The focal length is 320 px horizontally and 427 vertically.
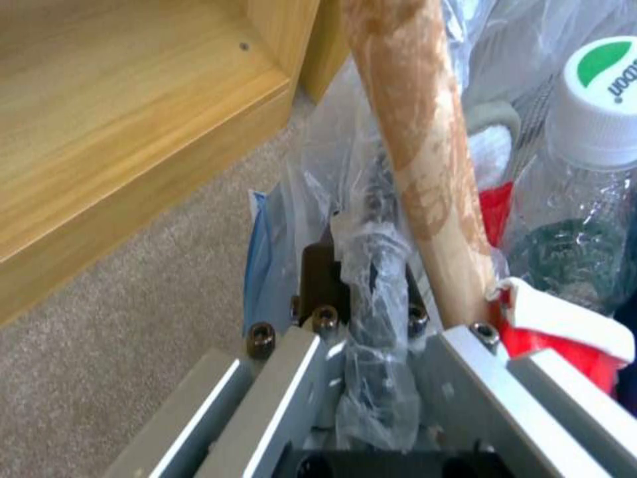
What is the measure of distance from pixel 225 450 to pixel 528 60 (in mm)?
183

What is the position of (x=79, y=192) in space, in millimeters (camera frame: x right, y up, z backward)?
(-246, 38, -331)

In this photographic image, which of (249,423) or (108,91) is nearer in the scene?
(249,423)

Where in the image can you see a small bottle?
[584, 200]

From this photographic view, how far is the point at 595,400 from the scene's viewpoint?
0.067 m

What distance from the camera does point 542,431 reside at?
0.199 feet

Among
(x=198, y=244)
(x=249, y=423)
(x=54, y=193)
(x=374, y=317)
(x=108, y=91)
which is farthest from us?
(x=198, y=244)

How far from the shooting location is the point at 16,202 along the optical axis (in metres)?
0.310

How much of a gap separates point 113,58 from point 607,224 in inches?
18.99

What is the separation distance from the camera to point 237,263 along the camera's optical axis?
0.458 meters

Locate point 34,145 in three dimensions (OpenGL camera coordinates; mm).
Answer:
(-293, 75, -331)

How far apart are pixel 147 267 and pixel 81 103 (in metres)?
0.160

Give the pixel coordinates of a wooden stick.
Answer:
(418, 145)

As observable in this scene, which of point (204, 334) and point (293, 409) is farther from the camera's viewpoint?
point (204, 334)

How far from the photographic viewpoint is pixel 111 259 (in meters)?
0.405

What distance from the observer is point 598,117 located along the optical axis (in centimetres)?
11.3

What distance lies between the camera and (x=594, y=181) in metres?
0.126

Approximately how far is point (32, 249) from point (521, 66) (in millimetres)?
412

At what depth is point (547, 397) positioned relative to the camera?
71 millimetres
